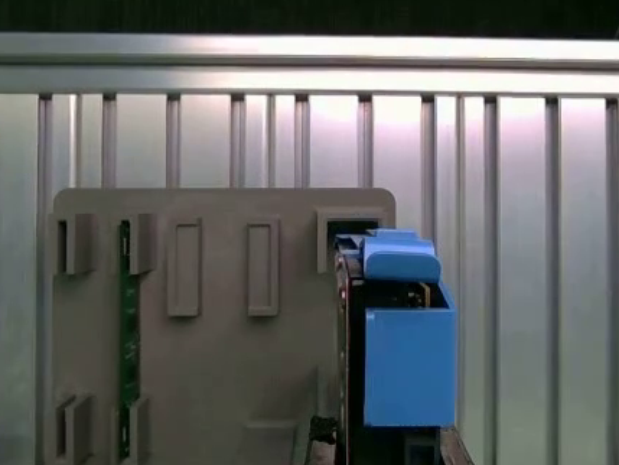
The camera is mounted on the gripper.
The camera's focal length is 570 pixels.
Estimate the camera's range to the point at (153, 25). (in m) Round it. 1.15
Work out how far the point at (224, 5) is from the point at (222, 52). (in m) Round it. 0.88
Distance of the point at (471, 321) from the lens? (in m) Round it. 0.36
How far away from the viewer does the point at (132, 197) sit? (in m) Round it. 0.35
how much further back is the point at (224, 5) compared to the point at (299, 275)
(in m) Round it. 0.80
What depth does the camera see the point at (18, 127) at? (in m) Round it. 0.36
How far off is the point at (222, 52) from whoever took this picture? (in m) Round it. 0.35
